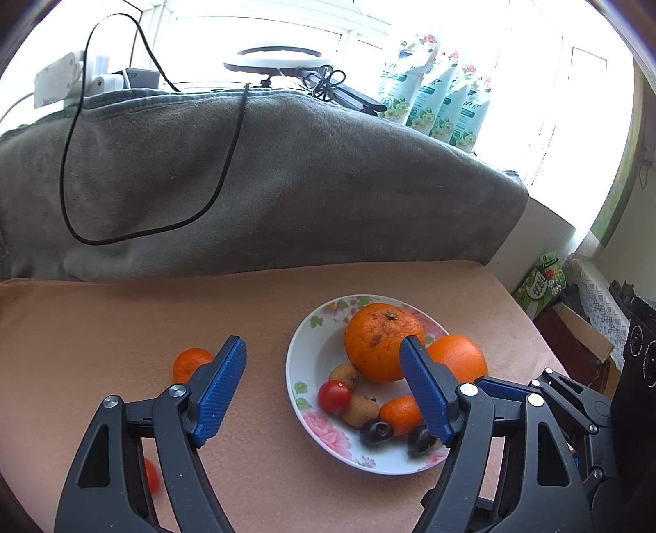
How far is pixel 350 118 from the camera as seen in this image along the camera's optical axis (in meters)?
0.20

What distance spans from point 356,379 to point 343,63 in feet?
1.86

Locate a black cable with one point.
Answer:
[63, 169]

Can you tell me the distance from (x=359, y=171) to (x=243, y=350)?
0.18m

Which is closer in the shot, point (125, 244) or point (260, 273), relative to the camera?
point (125, 244)

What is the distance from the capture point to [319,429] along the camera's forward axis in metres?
0.15

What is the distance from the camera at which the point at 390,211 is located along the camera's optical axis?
273 millimetres

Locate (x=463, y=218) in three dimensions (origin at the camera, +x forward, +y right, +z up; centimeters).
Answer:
(32.8, 20.9, 8.0)

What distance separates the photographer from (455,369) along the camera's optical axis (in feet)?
0.52

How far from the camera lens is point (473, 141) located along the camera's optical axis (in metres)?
0.42

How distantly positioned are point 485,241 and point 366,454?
1.332 feet

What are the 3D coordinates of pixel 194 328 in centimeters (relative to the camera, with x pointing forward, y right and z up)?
(21.1, -12.1, -5.3)

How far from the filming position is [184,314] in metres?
0.22

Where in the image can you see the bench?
[103, 328]

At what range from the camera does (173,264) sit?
210 millimetres

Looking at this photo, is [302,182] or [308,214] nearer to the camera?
[302,182]

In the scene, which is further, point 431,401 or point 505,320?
point 505,320

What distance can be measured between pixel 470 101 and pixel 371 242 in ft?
1.41

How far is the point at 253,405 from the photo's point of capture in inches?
6.89
